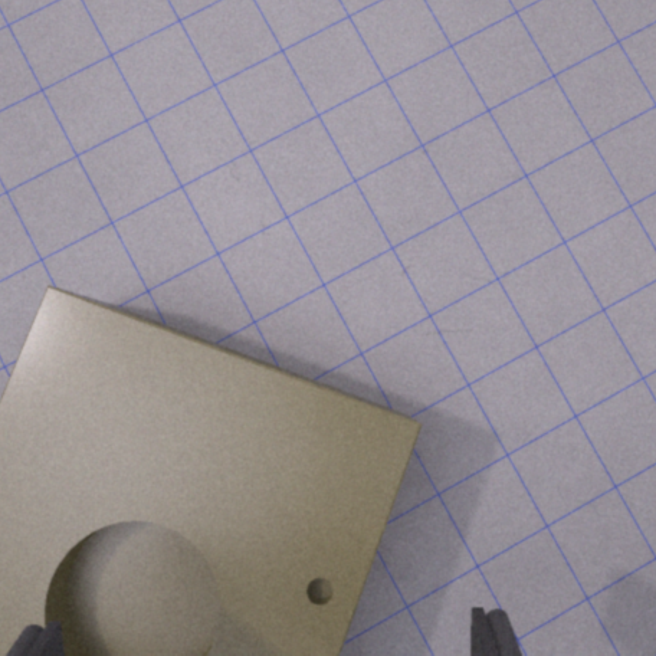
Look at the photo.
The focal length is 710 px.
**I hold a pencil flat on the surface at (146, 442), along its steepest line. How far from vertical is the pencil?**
90 deg

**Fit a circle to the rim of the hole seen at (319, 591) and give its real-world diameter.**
5 mm

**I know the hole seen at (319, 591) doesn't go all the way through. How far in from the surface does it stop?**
4 mm

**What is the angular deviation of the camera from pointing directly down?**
4 deg

